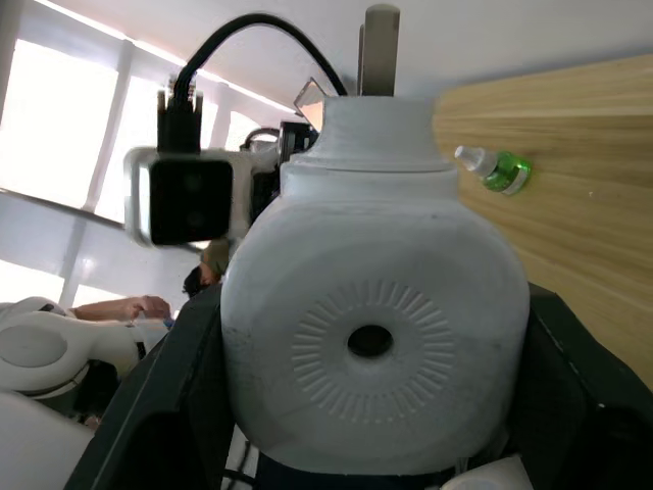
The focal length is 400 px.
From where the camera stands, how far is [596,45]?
35.9cm

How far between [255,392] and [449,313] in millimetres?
38

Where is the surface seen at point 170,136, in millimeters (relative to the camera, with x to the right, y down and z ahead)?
(-72, -50, 183)

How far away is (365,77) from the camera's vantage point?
82mm

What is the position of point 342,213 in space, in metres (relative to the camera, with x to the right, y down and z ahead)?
(0.003, -0.005, 0.068)

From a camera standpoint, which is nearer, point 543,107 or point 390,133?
point 390,133

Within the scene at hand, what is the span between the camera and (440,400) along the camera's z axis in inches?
2.98

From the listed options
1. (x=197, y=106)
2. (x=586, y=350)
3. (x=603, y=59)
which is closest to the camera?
(x=586, y=350)

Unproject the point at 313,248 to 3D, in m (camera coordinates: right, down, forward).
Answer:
(-0.002, 0.000, 0.068)

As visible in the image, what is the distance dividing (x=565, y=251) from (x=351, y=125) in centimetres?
33.0

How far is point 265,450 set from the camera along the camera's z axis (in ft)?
0.258

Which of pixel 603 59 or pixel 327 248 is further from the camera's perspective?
pixel 603 59

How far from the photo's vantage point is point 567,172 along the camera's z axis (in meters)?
0.361

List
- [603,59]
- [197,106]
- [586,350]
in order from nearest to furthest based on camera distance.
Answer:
[586,350] → [197,106] → [603,59]

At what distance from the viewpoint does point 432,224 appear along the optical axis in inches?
2.65

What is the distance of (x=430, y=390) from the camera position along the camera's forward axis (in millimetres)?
76

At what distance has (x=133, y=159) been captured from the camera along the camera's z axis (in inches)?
7.44

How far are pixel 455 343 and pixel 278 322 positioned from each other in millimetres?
32

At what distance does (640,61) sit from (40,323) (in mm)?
507

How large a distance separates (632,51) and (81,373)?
511 millimetres

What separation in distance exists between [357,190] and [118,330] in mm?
298

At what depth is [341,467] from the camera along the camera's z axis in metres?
0.078

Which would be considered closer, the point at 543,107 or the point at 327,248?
the point at 327,248
